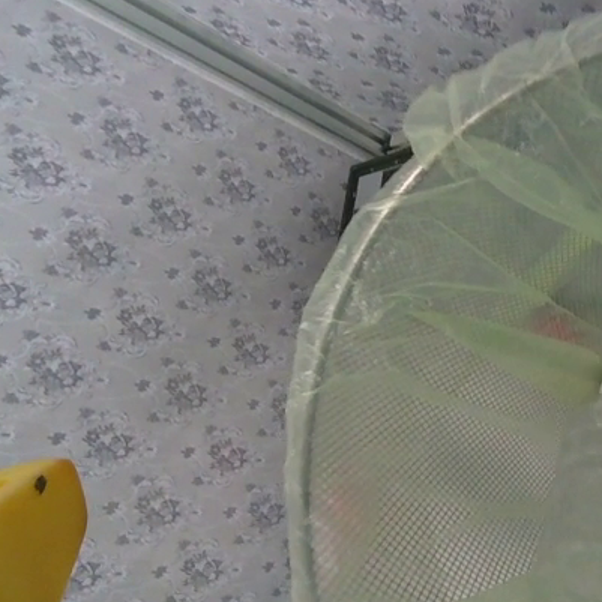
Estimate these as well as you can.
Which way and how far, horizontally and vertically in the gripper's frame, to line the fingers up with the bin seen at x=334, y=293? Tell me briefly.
Shift 0.6 in left and 2.0 in down.
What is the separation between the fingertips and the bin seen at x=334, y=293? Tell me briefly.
My estimate: 6.5 in.
